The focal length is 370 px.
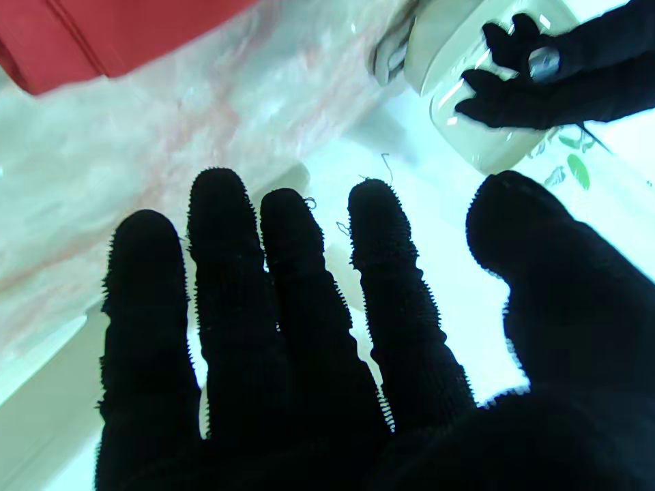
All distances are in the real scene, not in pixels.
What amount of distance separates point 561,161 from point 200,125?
2.980 feet

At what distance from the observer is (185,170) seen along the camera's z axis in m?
0.355

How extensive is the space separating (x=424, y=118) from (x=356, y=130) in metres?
0.176

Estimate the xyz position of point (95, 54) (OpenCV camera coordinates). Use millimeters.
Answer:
(-94, -77, 151)

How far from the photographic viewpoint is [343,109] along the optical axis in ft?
1.880

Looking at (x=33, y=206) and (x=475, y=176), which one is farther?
(x=475, y=176)

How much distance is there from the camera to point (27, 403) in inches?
14.77

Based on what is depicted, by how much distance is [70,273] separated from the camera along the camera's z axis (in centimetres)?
33.8

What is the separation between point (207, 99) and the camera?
0.956ft

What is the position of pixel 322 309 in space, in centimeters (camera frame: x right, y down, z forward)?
(-0.1, 1.8, 10.6)

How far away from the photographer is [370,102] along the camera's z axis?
26.18 inches

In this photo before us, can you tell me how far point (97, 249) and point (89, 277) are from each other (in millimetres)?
48

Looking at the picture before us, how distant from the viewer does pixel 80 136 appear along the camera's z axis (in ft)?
0.732

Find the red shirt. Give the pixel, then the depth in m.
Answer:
(90, 33), 0.144 m

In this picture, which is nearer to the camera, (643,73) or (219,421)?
(219,421)

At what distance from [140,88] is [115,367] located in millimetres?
197

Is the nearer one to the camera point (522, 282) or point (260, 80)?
point (522, 282)

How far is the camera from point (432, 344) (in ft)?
0.335
